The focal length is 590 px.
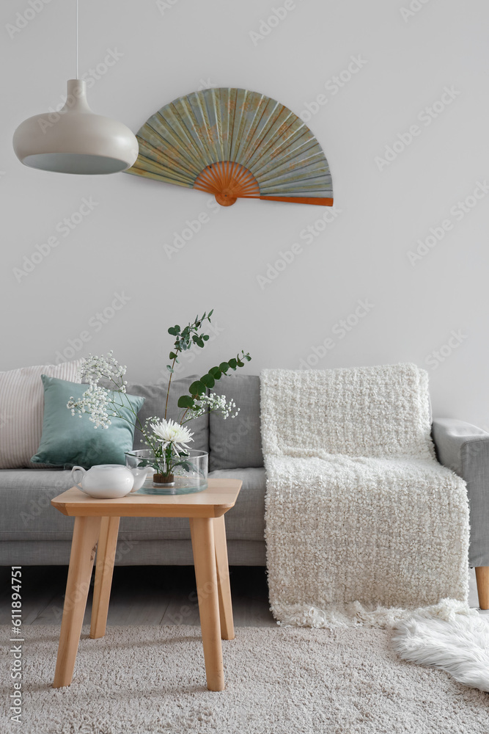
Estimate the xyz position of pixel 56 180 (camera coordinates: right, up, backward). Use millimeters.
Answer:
(-915, 906, -2883)

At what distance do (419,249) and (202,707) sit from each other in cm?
219

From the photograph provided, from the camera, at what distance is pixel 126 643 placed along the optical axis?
70.4 inches

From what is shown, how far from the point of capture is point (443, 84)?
2.83 metres

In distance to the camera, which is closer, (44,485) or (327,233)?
(44,485)

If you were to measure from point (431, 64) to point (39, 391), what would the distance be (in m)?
2.36

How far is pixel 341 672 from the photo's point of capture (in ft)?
5.33

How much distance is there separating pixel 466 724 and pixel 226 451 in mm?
1367

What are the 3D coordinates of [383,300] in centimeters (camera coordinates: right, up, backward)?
(67, 32, -287)

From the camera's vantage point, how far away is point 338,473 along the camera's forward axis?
6.89ft

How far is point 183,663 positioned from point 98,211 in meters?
2.07

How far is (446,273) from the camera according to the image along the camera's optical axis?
286cm

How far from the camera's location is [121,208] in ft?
9.46

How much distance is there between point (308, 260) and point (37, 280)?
132cm

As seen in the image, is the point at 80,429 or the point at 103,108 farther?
the point at 103,108

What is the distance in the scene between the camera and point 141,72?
113 inches

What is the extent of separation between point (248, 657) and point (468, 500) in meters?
0.92

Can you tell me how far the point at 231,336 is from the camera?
9.46 ft

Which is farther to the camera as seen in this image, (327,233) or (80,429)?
(327,233)

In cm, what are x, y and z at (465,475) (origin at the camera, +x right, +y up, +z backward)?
(78, -38, -209)

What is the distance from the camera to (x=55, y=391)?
242 cm
